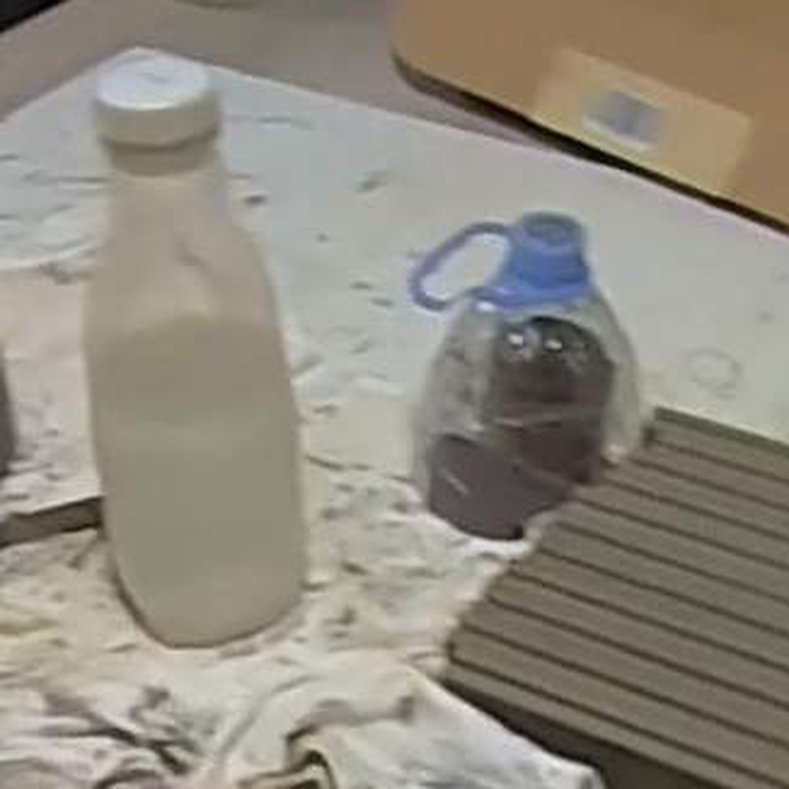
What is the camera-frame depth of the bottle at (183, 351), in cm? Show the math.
Opposite edges: (142, 55), (224, 644)
True size across the view: about 21.6 cm
Size in the image = sqrt((224 - 142)^2 + (644 - 55)^2) = 595 px
Focal length: about 1560 px
Depth = focal length * true size / size in the image = 1560 * 21.6 / 595 = 56.6 cm
